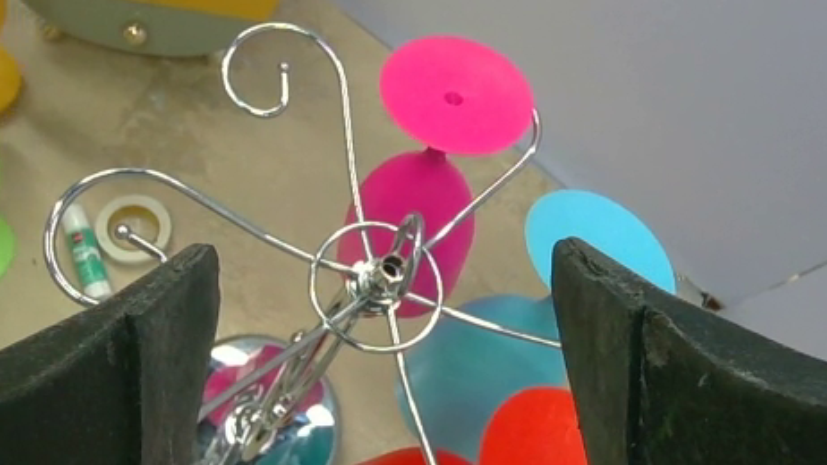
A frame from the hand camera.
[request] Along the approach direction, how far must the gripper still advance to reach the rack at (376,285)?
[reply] Looks like 5.9 cm.
